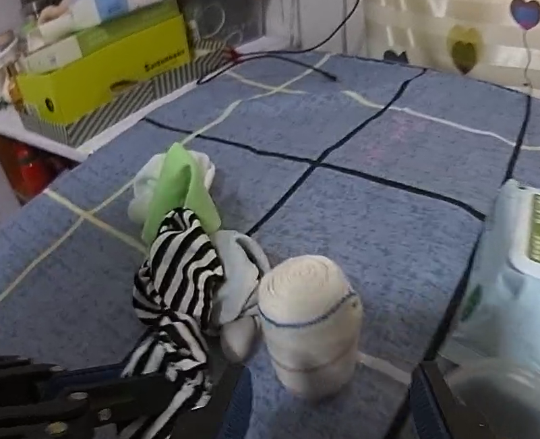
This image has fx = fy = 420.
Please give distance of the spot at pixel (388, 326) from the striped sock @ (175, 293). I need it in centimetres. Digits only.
11.5
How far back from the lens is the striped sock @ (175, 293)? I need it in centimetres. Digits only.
20.5
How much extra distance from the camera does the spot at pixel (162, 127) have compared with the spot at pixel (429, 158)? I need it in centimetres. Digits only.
10.9
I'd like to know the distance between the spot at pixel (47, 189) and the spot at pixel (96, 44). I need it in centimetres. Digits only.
22.5
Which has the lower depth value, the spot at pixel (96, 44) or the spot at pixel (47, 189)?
spot at pixel (47, 189)
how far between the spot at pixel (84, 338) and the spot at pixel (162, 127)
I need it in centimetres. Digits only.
27.0
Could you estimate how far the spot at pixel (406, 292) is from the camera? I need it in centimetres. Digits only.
23.0
